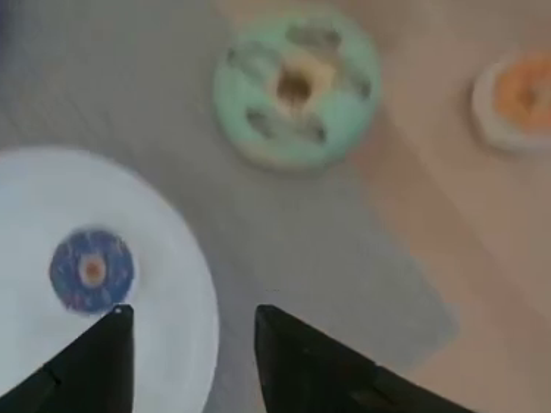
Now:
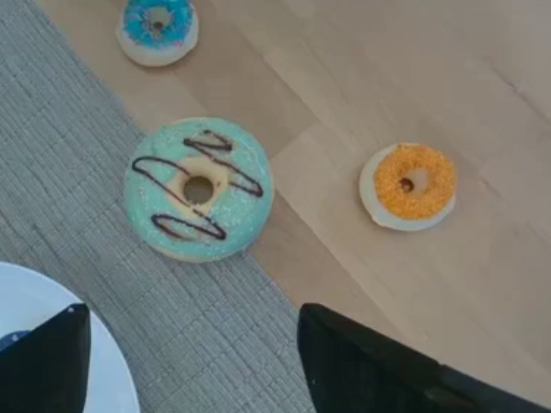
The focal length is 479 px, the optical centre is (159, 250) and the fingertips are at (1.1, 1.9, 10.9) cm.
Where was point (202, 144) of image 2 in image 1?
[306, 40]
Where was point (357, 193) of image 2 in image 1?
[469, 106]
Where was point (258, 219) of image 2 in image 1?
[359, 124]
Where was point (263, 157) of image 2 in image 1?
[374, 56]
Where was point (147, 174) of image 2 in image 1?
[243, 70]
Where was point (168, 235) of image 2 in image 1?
[260, 135]
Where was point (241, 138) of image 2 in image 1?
[352, 33]
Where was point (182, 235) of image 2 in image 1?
[276, 136]
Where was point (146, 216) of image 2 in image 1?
[237, 114]
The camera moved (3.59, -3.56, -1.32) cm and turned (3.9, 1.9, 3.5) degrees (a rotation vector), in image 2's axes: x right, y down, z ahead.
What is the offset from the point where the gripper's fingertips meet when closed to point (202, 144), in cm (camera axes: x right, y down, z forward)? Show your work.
Match in image 1: (306, 40)
Lens distortion: small
With the camera's turn undone = (306, 40) rotated by (-3.9, -1.9, -3.5) degrees = (273, 72)
Parallax in y = 72 - 144 = -72 px
Pixels from centre = 72 - 250 = -178 px
Depth = (focal length × move down - pixels from centre × move ahead) / parallax = (479 × (-3.56) - (-178) × (-1.32)) / (-72) = (-1705.24 - 234.96) / (-72) = -1940.2 / (-72) = 26.9 cm
Right of the camera = (x - centre x) × depth / focal length = (202 - 159) × 26.9 / 479 = 2.4 cm
Down from the camera = (y - centre y) × depth / focal length = (144 - 250) × 26.9 / 479 = -6.0 cm
Offset = (right, down, depth) - fingertips = (2.4, -6.0, 26.9) - (1.1, 1.9, 10.9) = (1.3, -7.9, 16.0) cm
Between the fingers? no
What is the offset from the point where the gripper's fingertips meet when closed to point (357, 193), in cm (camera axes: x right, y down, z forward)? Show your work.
Match in image 1: (469, 106)
Lens distortion: small
With the camera's turn undone = (469, 106) rotated by (-3.9, -1.9, -3.5) degrees = (433, 126)
Parallax in x = 433 - 357 = 76 px
Pixels from centre = 433 - 159 = 274 px
Depth = (focal length × move right - pixels from centre × move ahead) / parallax = (479 × 3.59 - 274 × (-1.32)) / 76 = (1719.61 - (-361.68)) / 76 = 2081.29 / 76 = 27.4 cm
Right of the camera = (x - centre x) × depth / focal length = (357 - 159) × 27.4 / 479 = 11.3 cm
Down from the camera = (y - centre y) × depth / focal length = (193 - 250) × 27.4 / 479 = -3.3 cm
Offset = (right, down, depth) - fingertips = (11.3, -3.3, 27.4) - (1.1, 1.9, 10.9) = (10.2, -5.2, 16.5) cm
Between the fingers? no
